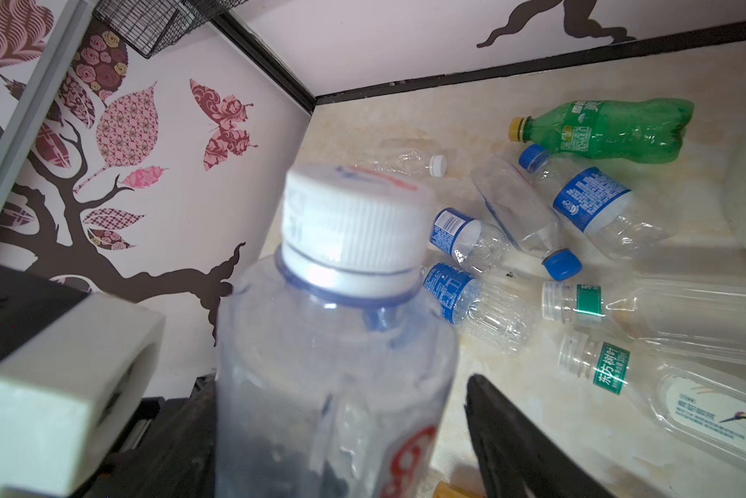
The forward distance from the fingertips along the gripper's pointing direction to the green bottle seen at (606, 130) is 25.6 cm.
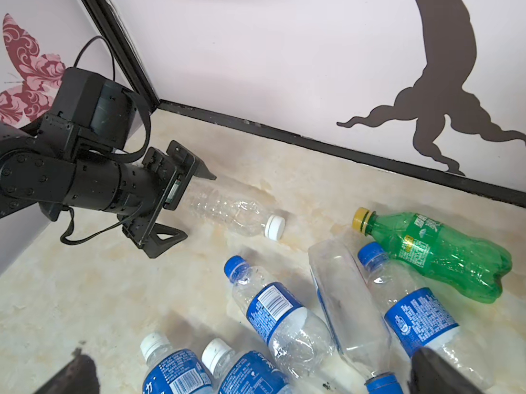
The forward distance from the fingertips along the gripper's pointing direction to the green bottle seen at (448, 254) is 20.9 cm.
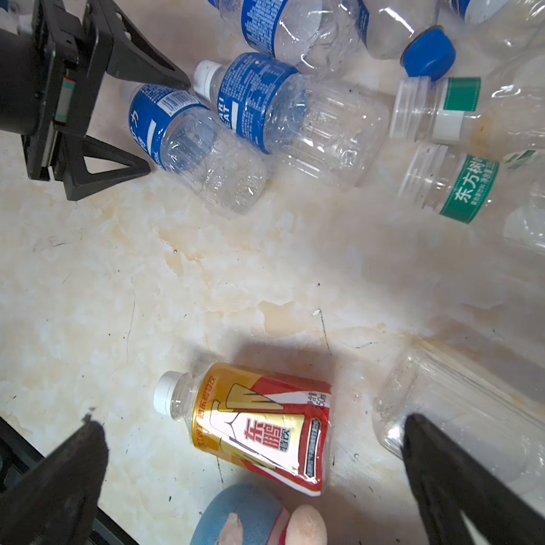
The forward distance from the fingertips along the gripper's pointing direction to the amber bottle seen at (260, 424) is 6.8 cm.
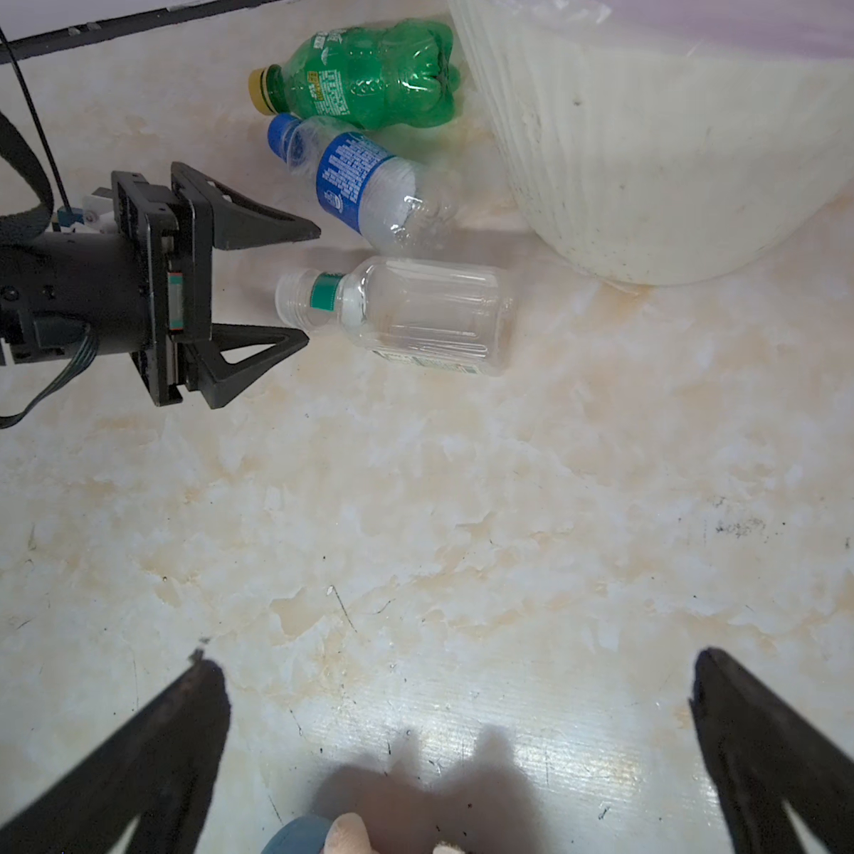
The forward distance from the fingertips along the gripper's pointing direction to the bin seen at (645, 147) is 13.4 cm.
